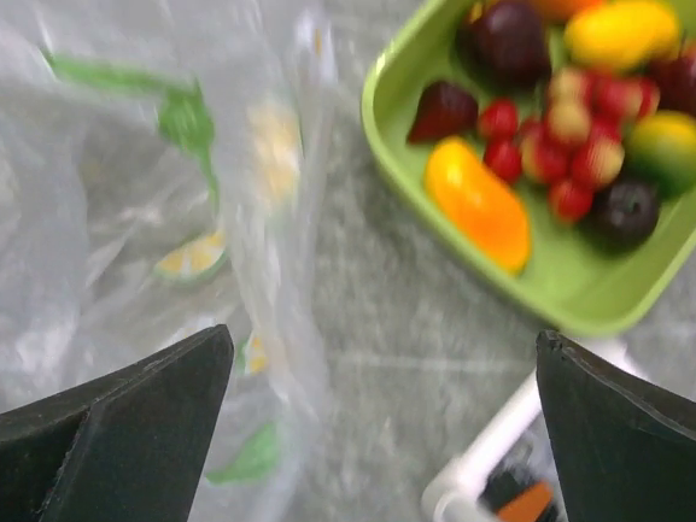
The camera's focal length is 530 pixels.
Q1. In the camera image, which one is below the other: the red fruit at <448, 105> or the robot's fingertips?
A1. the robot's fingertips

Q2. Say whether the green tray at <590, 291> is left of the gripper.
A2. no

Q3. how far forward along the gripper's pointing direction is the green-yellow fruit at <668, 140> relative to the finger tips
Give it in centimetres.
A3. roughly 29.3 cm

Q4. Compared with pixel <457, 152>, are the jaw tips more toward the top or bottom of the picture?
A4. bottom

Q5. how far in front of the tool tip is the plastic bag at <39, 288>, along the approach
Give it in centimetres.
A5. roughly 14.5 cm

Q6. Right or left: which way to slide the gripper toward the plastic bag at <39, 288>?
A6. left

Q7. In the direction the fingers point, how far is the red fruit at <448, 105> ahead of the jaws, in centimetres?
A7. roughly 29.3 cm

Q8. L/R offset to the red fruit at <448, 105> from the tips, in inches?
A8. right: 1.7 in

